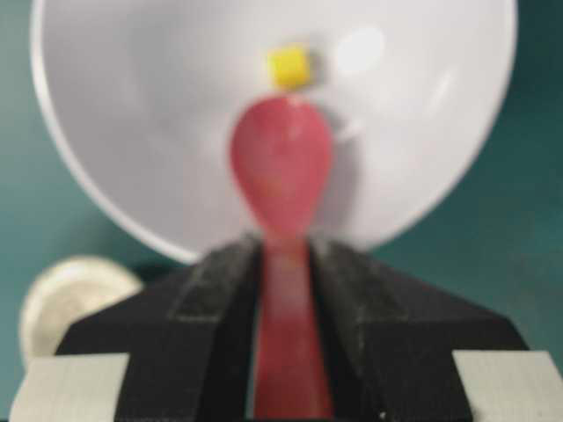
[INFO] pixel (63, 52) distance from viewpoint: 0.191 meters.
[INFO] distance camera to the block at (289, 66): 0.216 meters.
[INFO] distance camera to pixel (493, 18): 0.178 meters.
